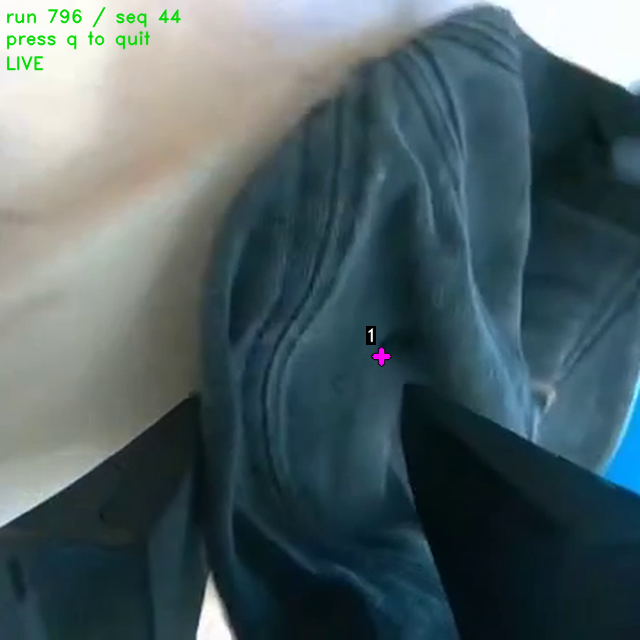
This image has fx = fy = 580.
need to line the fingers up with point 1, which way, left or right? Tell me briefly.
To grasp point 1, the jaws have to slide right.
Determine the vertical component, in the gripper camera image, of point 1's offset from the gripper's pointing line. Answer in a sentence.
In the gripper's frame, point 1 sits relative to its pointing line, up or down, at 0.7 cm up.
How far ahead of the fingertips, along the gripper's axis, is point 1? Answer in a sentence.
The gripper's remaining advance to be level with point 1 is 1.2 cm.
